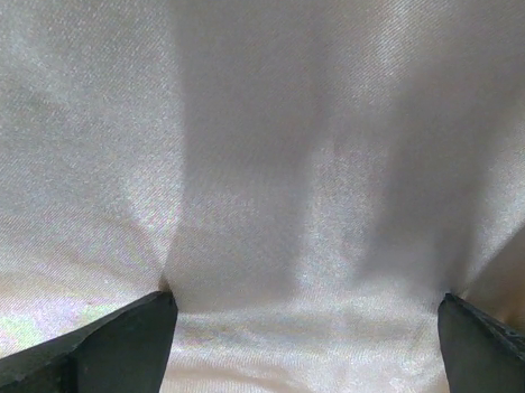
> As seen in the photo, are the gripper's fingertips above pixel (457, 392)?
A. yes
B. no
A
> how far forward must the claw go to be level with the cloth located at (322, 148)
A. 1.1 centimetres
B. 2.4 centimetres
A
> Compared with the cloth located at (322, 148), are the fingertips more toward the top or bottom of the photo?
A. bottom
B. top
A
